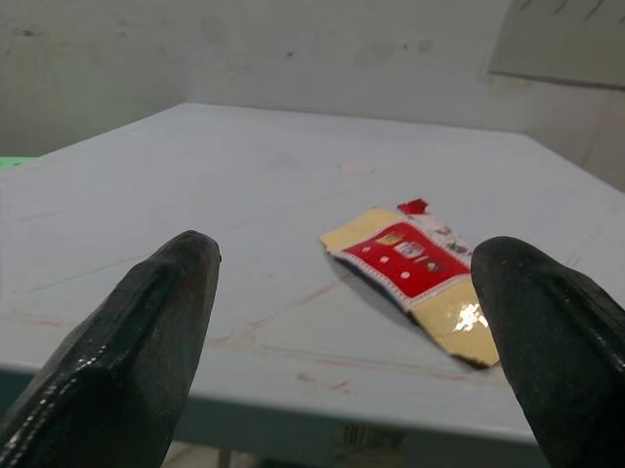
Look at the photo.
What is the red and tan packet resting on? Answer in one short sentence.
It is resting on the pale tabletop.
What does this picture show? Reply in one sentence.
Two dark gripper fingers are in front of a pale table with a small red and tan packet lying on it.
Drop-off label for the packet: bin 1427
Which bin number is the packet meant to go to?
Bin 1427
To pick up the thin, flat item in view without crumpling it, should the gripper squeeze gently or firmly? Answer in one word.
Gently
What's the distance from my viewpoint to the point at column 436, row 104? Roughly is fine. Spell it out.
ninety-one centimetres
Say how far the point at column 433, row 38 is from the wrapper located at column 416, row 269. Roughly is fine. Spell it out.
seventy-six centimetres
